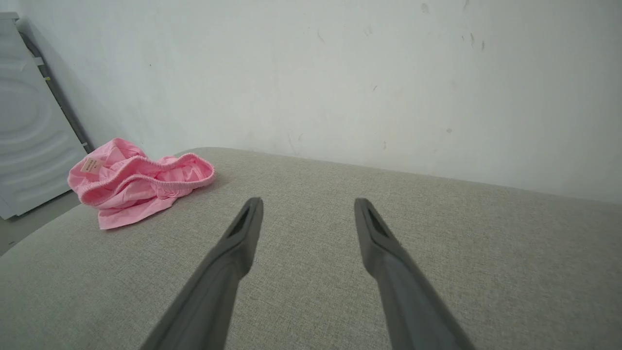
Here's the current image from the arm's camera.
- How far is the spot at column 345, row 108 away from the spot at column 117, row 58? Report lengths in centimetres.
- approximately 89.5 centimetres
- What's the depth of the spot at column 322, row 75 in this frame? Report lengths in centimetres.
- approximately 53.3 centimetres
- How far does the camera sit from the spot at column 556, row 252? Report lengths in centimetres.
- approximately 23.8 centimetres
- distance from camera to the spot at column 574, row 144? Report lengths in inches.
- approximately 15.0 inches
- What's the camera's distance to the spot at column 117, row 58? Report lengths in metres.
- approximately 0.861 metres
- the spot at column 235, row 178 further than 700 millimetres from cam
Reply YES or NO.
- NO
